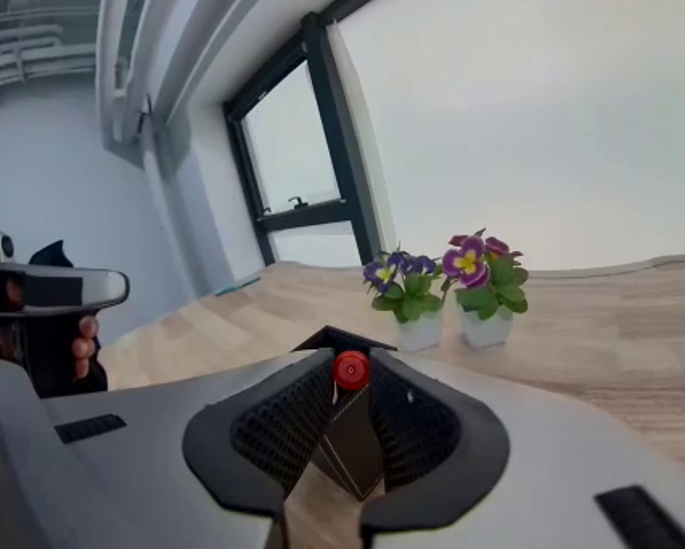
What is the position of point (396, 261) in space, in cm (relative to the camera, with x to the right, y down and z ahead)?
(6.9, -1.6, 30.6)

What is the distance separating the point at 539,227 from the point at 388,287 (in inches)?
27.28

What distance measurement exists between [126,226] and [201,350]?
1.997m

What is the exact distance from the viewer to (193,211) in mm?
1635

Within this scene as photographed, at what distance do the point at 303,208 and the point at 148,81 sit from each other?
129.9 centimetres

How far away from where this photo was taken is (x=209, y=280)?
6.390ft

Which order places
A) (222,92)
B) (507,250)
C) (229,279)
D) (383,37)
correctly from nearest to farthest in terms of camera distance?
(507,250), (383,37), (222,92), (229,279)

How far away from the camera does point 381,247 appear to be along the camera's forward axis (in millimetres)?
1060

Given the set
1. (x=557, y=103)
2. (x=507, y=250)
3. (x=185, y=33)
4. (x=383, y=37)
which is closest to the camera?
(x=507, y=250)

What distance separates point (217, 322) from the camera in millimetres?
611

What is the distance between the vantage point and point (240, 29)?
0.658 meters

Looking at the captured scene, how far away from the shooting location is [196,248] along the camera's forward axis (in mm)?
1879

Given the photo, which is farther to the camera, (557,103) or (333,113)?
(333,113)

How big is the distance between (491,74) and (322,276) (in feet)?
2.734

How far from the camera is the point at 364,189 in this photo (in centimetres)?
95.7

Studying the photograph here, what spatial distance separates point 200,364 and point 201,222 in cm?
146.1

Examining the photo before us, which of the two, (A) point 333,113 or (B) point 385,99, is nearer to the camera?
(B) point 385,99

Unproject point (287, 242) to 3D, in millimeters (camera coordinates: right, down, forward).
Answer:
(-353, -199, 1508)

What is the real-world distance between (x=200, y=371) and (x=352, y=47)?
119.5 cm

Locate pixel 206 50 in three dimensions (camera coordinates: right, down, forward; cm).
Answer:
(-72.7, -111.5, 83.0)

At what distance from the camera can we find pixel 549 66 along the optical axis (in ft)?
1.298

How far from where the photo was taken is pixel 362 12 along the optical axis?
2.049 ft

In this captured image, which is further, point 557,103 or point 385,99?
point 385,99
